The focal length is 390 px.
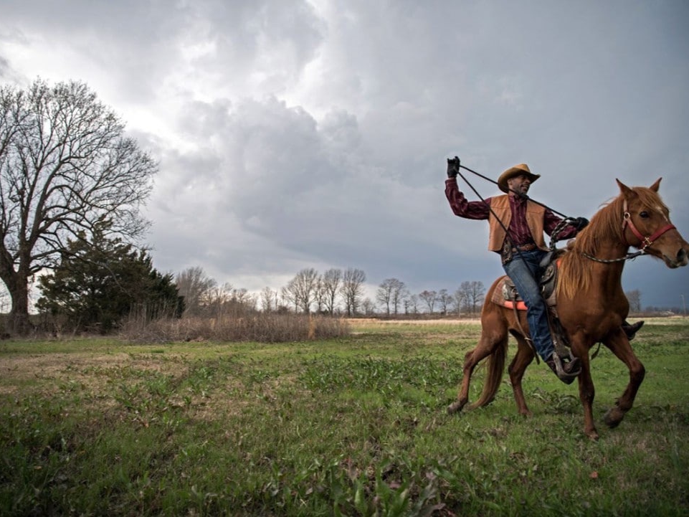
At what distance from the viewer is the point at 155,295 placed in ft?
105

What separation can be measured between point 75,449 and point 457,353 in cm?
1310

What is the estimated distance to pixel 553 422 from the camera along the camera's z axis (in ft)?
16.5

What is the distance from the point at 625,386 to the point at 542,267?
4.72 meters

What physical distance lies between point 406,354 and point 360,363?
4145 mm

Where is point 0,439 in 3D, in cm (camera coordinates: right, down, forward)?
(-359, 189, 390)

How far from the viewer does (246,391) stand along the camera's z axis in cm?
712

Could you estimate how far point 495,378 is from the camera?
5796 millimetres

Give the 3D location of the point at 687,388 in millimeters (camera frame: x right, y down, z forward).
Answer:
(6479, 2463, 7522)

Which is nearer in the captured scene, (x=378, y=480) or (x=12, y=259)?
(x=378, y=480)

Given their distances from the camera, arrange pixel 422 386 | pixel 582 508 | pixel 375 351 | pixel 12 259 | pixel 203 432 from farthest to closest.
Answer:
pixel 12 259 → pixel 375 351 → pixel 422 386 → pixel 203 432 → pixel 582 508

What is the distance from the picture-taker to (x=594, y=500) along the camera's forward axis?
9.43ft

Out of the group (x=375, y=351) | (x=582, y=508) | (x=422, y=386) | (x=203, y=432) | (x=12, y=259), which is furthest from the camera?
(x=12, y=259)

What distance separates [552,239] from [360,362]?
7062 mm

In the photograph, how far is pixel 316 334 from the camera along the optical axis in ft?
82.9

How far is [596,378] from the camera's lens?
29.7 ft

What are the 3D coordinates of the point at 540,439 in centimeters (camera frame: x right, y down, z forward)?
(218, 202, 437)

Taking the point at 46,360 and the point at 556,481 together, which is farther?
the point at 46,360

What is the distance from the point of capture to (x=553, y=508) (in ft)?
8.97

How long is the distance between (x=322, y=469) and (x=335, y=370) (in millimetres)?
6137

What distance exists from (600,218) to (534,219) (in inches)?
33.1

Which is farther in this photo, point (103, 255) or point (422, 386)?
point (103, 255)

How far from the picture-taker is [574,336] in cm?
468
